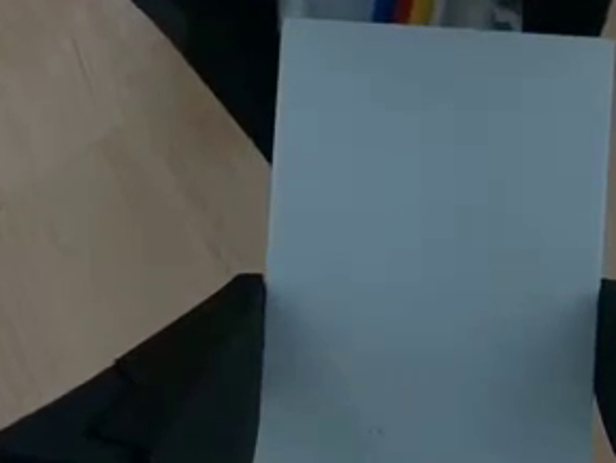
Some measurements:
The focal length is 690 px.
* **distance camera to point (412, 227):** 102 millimetres.
* **point (203, 220) compared to point (435, 188), nearer:** Point (435, 188).
* **closer one (point (122, 131), point (514, 453)):** Point (514, 453).
* **point (410, 193) z-depth:** 103 millimetres.
* **estimated 3D distance, point (514, 453) to point (410, 193):** 41 millimetres.
* **measured depth of point (9, 357):** 199 millimetres.
